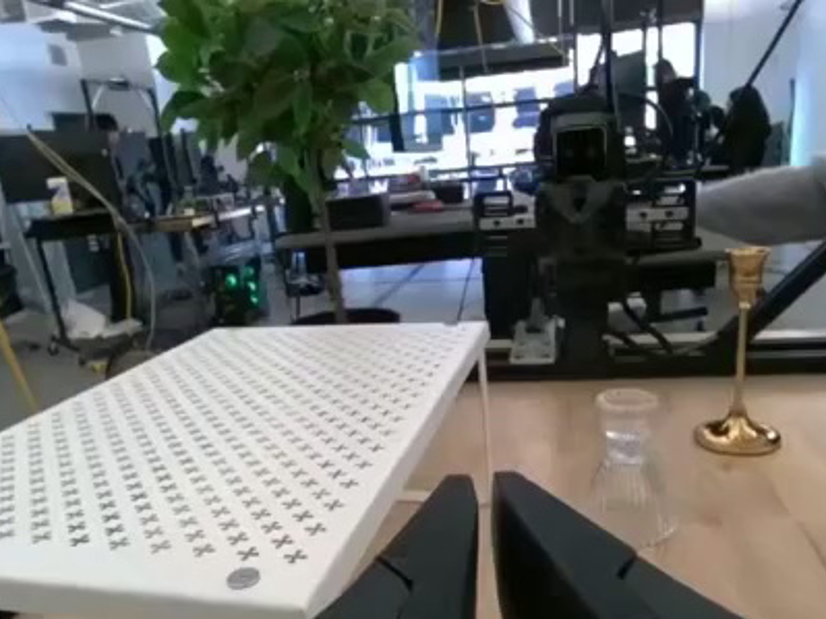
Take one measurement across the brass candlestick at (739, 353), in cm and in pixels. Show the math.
Actual size ≈ 16.3 cm
Opposite edges: (739, 249), (739, 454)
Size in pixels = 454 − 249 = 205 px
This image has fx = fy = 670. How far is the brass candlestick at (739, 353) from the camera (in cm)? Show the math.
Distance from the camera = focal length × actual size / size in pixels = 670 × 16.3 / 205 = 53.3 cm
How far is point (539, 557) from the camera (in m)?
0.077
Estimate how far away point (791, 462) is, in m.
0.517
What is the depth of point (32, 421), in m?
0.348
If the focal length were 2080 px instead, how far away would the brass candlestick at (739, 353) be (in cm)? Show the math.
Distance from the camera = focal length × actual size / size in pixels = 2080 × 16.3 / 205 = 165.4 cm
